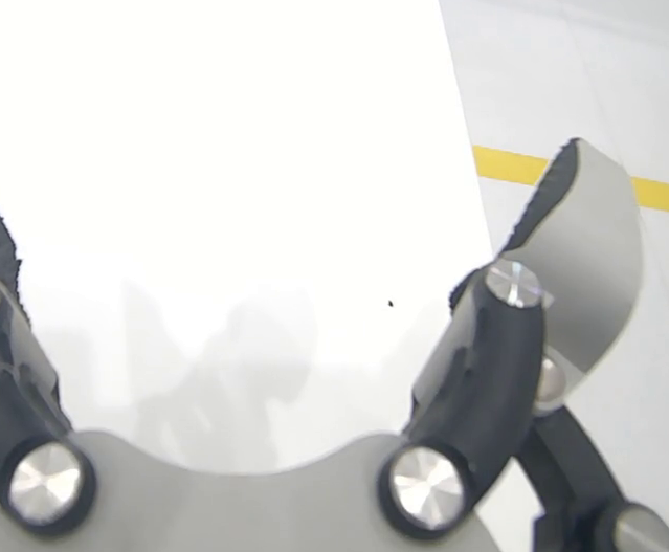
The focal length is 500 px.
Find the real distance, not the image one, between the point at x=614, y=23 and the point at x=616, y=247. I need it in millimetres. about 2282 mm
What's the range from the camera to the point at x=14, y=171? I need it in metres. about 0.202 m
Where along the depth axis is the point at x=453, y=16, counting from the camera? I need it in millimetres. about 1651 mm
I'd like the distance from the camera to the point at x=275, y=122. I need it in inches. about 10.0 in
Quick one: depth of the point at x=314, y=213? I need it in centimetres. about 24.2 cm
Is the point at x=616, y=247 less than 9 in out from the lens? yes
